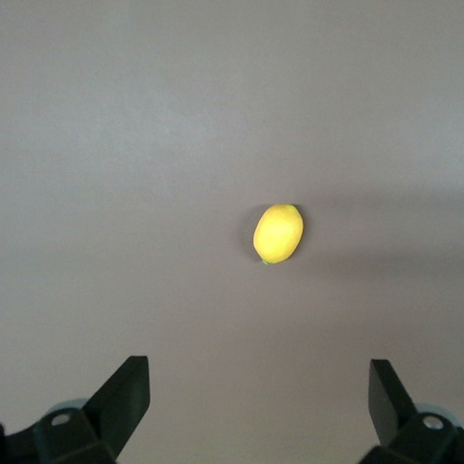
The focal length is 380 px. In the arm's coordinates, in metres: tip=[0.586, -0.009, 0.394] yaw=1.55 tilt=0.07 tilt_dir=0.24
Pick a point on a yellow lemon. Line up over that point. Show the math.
Yellow lemon: at (277, 234)
Where the gripper would land: (271, 243)
Offset right in the image ~ 0.010 m
Offset up in the image ~ 0.011 m
Image right, in the arm's axes = (cos(yaw), sin(yaw)) = (cos(1.55), sin(1.55)) = (0.021, 1.000)
Image up, in the arm's axes = (-sin(yaw), cos(yaw)) = (-1.000, 0.021)
Move = offset right * image right + offset up * image up = 0.010 * (0.021, 1.000) + 0.011 * (-1.000, 0.021) = (-0.011, 0.010) m
New position = tip + move = (0.586, -0.009) + (-0.011, 0.010) = (0.575, 0.001) m
Length of the move = sqrt((-0.011)**2 + 0.010**2) = 0.015 m
Already lined up (within 0.02 m)? 0.015 < 0.02, so yes
